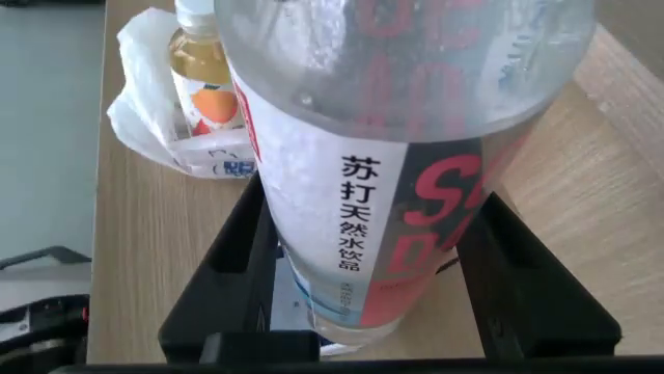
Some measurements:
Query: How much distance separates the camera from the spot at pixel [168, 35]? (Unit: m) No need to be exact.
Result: 0.37 meters
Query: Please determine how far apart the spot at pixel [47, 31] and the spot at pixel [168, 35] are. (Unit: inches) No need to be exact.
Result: 62 inches
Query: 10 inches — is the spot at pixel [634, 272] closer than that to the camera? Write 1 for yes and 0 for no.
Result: 0
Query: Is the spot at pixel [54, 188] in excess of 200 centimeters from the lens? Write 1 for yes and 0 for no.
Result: 0
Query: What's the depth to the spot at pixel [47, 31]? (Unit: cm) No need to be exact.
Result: 144 centimeters
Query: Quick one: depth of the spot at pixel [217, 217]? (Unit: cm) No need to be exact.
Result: 37 centimeters
